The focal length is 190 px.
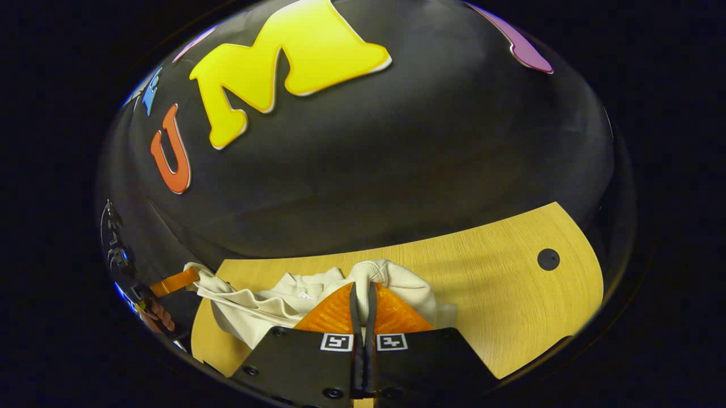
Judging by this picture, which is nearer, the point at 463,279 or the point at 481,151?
the point at 481,151

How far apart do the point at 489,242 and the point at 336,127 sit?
1.158ft

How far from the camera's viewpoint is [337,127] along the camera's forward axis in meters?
0.23

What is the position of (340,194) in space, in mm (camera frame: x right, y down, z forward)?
(-40, -27, 308)

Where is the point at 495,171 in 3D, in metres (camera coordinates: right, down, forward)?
(0.223, -0.071, 0.245)

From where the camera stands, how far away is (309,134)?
0.24 m

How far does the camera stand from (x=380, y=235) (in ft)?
1.20

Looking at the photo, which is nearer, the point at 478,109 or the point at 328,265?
the point at 478,109

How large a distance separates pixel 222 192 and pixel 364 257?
383 millimetres

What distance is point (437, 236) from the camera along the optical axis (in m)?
0.36

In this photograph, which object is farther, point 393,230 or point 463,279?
point 393,230

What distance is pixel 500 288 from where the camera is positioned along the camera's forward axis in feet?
0.67

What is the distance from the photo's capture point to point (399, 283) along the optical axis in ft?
0.44

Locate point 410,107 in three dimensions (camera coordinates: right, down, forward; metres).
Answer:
(0.061, -0.151, 0.200)

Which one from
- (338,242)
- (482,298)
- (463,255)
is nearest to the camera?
(482,298)

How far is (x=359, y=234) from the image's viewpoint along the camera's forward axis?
0.37m

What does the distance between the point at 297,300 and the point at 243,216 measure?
26.1 cm

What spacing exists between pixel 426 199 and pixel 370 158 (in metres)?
0.12

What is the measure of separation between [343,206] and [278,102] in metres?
0.23

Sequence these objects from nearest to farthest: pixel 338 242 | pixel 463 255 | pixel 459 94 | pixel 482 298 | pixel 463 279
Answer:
pixel 459 94 → pixel 482 298 → pixel 463 279 → pixel 463 255 → pixel 338 242

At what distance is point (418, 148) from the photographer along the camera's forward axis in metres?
0.24

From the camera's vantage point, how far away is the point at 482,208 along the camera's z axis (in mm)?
298

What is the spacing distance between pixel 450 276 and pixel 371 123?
30.1 cm
